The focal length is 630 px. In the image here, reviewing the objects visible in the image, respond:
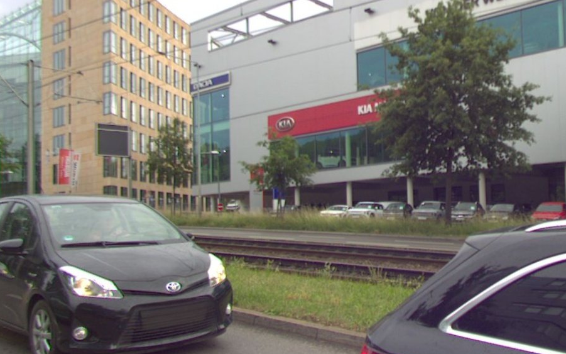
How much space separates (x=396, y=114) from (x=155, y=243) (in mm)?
22753

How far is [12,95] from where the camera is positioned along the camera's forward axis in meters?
28.5

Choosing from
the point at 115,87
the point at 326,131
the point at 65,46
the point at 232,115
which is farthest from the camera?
the point at 65,46

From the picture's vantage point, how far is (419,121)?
28654 mm

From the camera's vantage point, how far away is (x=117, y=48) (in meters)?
77.5

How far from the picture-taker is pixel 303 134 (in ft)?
170

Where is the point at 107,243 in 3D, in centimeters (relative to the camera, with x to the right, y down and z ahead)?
(-160, 61, 629)

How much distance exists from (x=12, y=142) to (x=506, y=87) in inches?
2326

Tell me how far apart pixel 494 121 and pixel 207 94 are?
1494 inches

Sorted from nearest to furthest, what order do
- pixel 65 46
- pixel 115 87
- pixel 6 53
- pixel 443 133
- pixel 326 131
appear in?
pixel 6 53, pixel 443 133, pixel 326 131, pixel 115 87, pixel 65 46

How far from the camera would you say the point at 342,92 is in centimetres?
4885

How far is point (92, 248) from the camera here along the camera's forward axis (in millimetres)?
7483

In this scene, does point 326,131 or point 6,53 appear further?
point 326,131

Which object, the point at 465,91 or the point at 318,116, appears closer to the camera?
the point at 465,91

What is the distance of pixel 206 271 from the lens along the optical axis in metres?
6.16

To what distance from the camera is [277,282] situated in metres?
9.84

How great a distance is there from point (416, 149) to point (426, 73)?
3.61 meters

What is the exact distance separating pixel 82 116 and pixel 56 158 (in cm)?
791

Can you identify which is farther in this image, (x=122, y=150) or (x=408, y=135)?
(x=122, y=150)

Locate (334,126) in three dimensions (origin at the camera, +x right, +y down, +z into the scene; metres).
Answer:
(4.09, -3.84, 49.01)

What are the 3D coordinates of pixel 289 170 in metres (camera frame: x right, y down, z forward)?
(0.49, -0.38, 38.68)

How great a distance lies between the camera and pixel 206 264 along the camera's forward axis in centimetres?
619

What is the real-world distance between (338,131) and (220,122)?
617 inches
